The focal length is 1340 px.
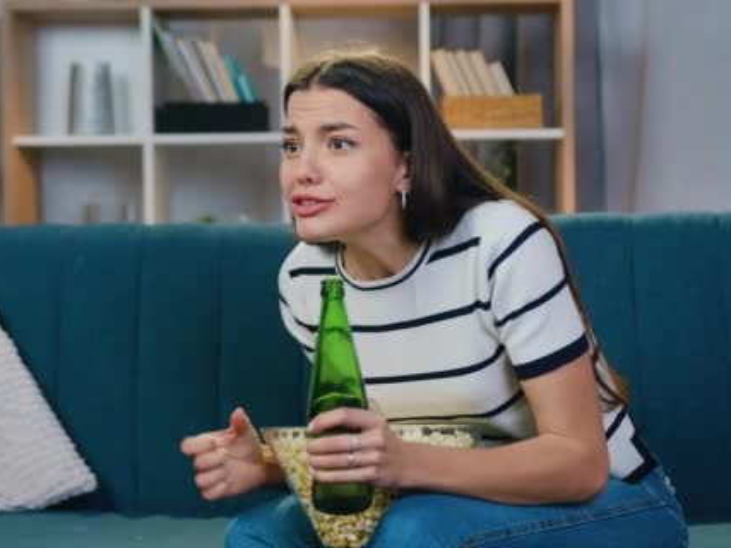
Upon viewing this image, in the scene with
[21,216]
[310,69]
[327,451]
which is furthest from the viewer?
[21,216]

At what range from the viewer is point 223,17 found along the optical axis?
3.73m

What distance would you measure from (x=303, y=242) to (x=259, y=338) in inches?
16.3

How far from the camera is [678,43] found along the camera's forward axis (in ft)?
12.1

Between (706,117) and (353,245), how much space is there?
241cm

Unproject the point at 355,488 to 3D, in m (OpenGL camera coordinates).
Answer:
(-0.01, -0.19, -1.22)

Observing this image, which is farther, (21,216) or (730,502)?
(21,216)

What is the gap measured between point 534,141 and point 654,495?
7.83 feet

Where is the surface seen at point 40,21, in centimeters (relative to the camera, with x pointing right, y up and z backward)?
(-94, 73, -387)

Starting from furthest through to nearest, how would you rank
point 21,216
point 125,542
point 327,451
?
point 21,216
point 125,542
point 327,451

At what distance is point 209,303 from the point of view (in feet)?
6.45

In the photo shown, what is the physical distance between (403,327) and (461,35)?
2379 millimetres

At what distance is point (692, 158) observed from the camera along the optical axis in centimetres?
369

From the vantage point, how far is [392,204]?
145 centimetres

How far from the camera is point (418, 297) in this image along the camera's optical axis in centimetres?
147

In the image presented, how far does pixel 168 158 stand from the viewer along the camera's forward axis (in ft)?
12.8

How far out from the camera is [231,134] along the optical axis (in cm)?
355

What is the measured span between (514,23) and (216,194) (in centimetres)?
100

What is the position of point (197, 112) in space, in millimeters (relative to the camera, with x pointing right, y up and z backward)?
(-448, 432, -3574)

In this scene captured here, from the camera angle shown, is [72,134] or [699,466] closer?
[699,466]

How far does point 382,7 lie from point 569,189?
681 mm

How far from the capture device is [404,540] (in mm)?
1198

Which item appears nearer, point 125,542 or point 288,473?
point 288,473
